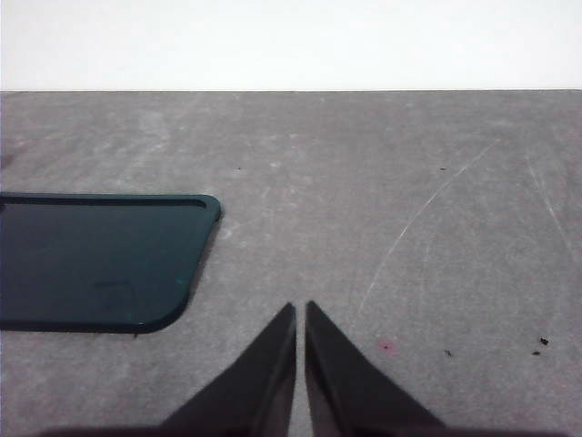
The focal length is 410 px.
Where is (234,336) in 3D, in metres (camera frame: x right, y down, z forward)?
(-0.041, 0.076, 0.261)

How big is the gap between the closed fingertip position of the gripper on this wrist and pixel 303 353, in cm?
13.5

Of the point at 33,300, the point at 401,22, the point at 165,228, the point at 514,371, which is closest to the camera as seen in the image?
the point at 514,371

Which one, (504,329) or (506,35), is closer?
(504,329)

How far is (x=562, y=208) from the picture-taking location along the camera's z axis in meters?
0.378

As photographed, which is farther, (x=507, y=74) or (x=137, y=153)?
(x=507, y=74)

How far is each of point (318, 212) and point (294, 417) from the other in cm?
19.9

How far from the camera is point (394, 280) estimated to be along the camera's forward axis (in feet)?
0.989

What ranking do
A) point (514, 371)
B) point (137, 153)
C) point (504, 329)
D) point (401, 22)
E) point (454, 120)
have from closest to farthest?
point (514, 371)
point (504, 329)
point (137, 153)
point (454, 120)
point (401, 22)

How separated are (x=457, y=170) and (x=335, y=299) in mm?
240

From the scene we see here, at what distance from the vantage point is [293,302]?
11.20 inches

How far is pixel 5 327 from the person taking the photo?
26.7 cm

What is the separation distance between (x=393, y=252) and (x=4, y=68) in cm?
72.7

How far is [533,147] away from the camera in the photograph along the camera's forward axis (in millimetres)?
492

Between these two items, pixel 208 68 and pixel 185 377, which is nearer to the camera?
pixel 185 377

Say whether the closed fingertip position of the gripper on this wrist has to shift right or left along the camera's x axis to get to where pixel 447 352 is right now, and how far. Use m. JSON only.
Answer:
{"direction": "right", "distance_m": 0.089}

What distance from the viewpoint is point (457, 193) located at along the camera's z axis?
1.325 ft

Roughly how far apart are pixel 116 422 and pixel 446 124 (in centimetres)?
50.8

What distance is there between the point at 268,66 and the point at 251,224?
392mm

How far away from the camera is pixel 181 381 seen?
235 millimetres

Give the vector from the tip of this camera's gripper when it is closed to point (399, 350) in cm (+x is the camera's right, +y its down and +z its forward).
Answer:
(6.1, 5.1, 12.7)

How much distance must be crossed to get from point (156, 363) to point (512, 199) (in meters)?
0.340

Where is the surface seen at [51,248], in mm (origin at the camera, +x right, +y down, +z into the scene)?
(-201, 25, 336)

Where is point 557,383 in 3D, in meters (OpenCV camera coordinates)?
(0.145, 0.093, 0.229)

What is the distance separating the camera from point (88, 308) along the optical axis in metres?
0.278

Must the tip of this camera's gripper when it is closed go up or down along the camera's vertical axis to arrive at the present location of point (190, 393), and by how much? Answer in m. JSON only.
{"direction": "down", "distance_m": 0.068}

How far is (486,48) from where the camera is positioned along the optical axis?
2.096 ft
